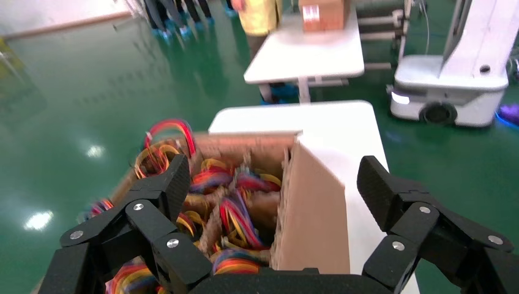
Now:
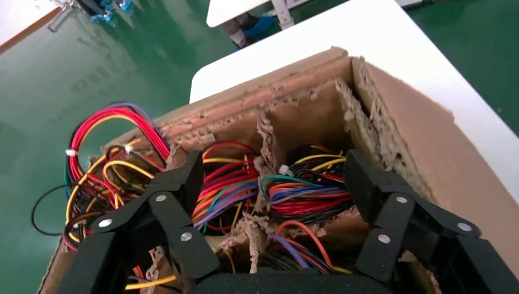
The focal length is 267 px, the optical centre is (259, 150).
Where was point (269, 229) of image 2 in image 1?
[228, 194]
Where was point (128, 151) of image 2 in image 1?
[177, 144]
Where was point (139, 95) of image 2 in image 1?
[165, 106]
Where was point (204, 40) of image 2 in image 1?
[238, 82]
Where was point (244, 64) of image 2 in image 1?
[257, 117]
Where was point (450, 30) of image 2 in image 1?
[433, 148]
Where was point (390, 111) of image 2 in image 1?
[293, 164]
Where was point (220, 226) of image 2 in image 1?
[207, 191]
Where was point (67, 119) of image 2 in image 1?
[95, 103]
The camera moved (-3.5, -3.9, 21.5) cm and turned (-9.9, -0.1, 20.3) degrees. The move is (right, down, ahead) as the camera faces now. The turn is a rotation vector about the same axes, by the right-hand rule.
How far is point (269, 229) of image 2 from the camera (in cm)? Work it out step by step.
Same point in image 1: (228, 194)
Lens distortion: small
Corrected for the turn = (228, 194) rotated by (9.9, 0.1, -20.3) degrees = (238, 156)
Shift in y = 156 - 229 = -73 px
Pixels from centre = 156 - 150 = 6 px
Depth = (focal length × move down - pixels from centre × move ahead) / shift = (267 × (-3.9) - 6 × 21.5) / (-73) = (-1041.3 - 129) / (-73) = -1170.3 / (-73) = 16.0 cm
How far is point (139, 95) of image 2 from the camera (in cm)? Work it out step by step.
Same point in image 1: (165, 106)
Lens distortion: small
Corrected for the turn = (165, 106) rotated by (9.9, 0.1, -20.3) degrees = (144, 95)
Shift in x = 144 - 139 = 5 px, too small to triangulate
Depth ≈ 256.0 cm
